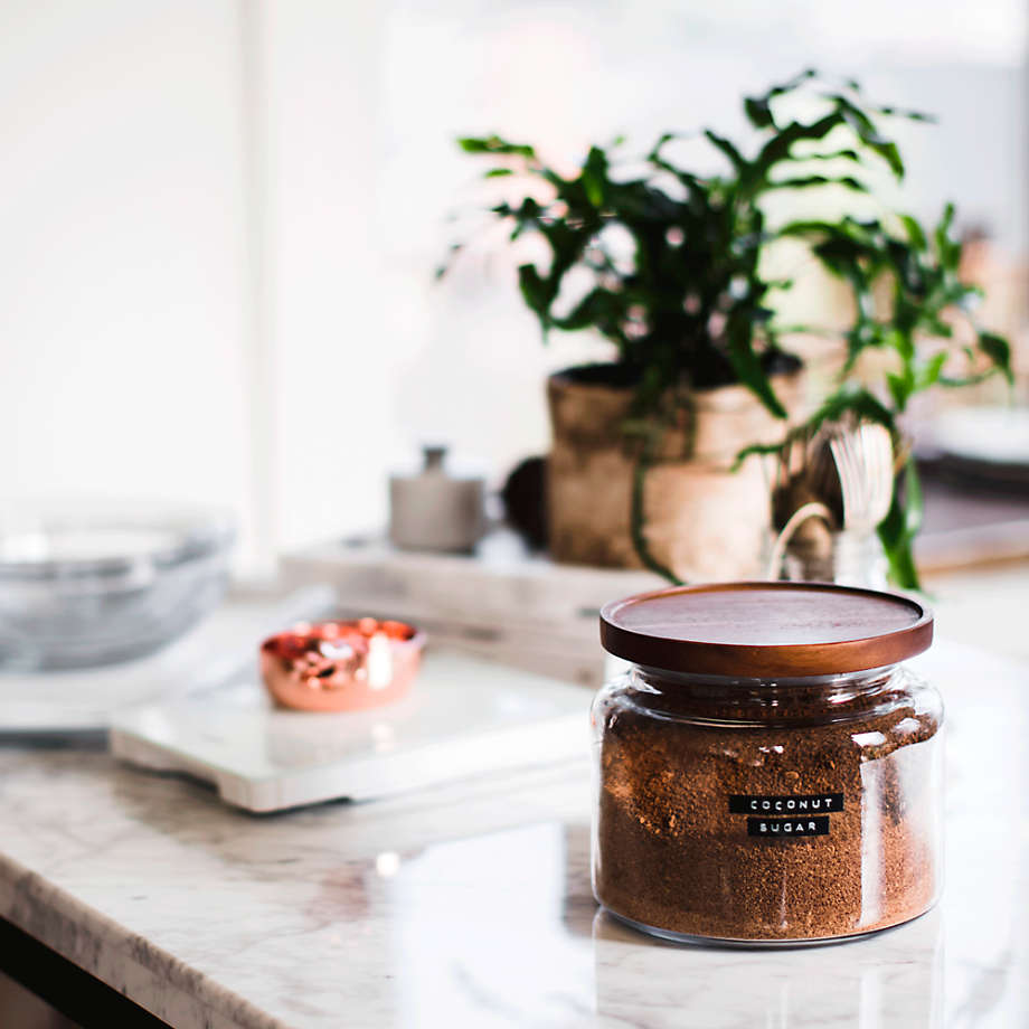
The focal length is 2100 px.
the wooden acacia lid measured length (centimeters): 14.4
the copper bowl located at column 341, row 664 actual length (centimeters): 8.8
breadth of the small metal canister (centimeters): 6.4
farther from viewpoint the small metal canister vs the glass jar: small metal canister
